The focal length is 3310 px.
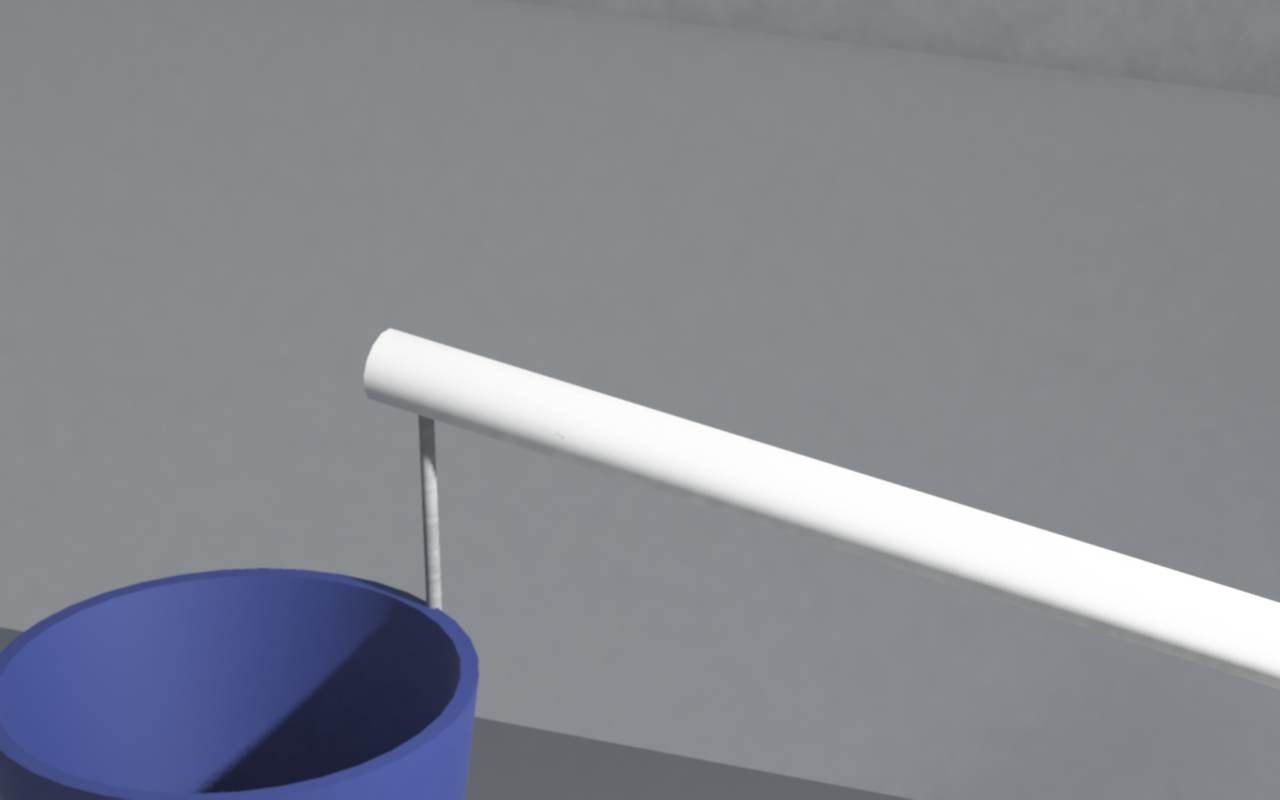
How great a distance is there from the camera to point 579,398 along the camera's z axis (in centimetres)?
53.9

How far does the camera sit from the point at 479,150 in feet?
12.702

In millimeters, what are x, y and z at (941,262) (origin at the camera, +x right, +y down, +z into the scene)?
(319, -146, 3510)

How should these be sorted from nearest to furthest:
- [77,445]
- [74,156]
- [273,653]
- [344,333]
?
[273,653] < [77,445] < [344,333] < [74,156]

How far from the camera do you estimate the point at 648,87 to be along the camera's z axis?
408.6cm

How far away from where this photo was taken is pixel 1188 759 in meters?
2.518

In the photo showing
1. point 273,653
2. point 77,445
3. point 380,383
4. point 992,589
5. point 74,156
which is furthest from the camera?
point 74,156

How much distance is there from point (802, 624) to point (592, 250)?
2.990 ft

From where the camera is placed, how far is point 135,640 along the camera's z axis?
1.898 ft

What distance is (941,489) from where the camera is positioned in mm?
2978

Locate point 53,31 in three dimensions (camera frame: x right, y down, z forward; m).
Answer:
(-0.769, -0.483, 4.343)

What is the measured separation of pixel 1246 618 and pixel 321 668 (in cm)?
17.2

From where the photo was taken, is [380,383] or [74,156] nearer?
[380,383]

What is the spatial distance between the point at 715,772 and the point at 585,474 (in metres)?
1.888

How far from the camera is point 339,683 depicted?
0.584 metres

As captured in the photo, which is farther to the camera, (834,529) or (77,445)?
(77,445)

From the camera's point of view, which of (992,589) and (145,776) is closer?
(992,589)

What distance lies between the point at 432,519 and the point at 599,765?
586 millimetres

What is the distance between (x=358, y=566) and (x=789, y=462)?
2.341m

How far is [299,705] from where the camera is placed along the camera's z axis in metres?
0.587

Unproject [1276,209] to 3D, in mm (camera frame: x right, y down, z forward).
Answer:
(701, -210, 3648)

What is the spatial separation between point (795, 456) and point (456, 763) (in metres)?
0.075

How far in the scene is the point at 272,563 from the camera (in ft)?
9.369
